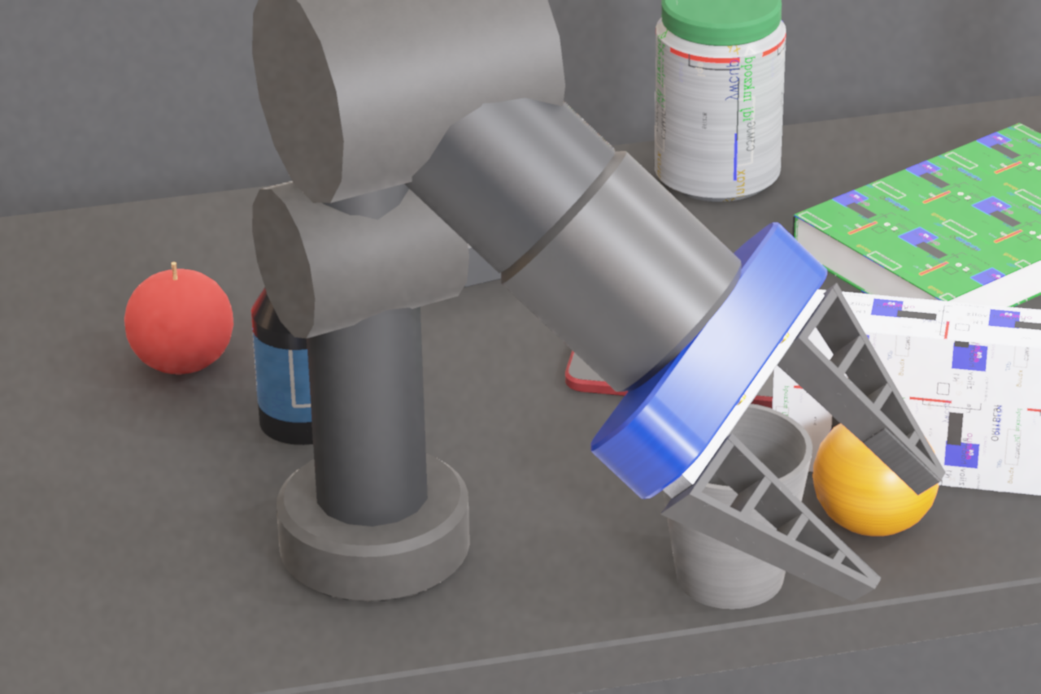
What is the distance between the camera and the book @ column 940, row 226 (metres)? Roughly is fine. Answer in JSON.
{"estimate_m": 1.7}
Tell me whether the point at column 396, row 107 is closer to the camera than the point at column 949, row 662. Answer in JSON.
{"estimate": true}
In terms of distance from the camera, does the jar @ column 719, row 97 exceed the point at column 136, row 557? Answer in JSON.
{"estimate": true}
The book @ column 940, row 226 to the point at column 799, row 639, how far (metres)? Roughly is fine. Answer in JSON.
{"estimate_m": 0.4}
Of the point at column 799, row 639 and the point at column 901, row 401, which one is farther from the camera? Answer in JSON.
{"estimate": "point at column 799, row 639"}
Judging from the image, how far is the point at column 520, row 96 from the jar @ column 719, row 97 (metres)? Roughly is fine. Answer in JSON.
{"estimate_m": 0.8}
